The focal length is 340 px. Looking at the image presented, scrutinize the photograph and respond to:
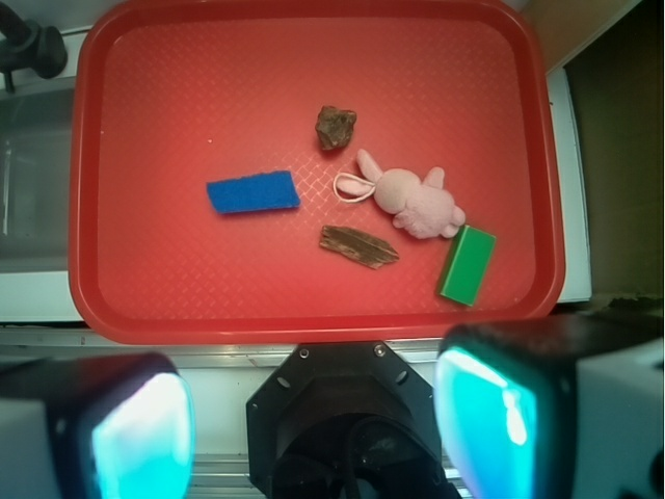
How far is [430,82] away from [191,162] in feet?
0.72

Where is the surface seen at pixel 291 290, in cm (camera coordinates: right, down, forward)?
(-2.0, 3.0, 28.2)

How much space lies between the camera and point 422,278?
28.6 centimetres

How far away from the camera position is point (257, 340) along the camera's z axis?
0.875 feet

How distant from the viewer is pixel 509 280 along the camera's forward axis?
0.29 metres

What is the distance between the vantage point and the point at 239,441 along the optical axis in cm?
28.4

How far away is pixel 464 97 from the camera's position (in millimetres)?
295

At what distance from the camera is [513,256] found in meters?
0.29

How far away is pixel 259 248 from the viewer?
0.28 metres

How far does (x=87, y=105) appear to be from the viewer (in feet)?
0.90

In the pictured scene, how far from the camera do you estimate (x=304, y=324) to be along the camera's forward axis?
27.2cm

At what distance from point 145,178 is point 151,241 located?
2.14 inches

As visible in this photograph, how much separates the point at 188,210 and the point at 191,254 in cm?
3.7

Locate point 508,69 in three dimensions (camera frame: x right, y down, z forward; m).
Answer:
(0.176, -0.169, 0.298)

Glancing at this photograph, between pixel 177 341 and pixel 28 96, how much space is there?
0.28 meters

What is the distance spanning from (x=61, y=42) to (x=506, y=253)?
0.44 metres

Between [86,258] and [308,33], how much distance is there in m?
0.27

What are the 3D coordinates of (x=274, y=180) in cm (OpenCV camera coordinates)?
(-3.3, -6.0, 27.6)
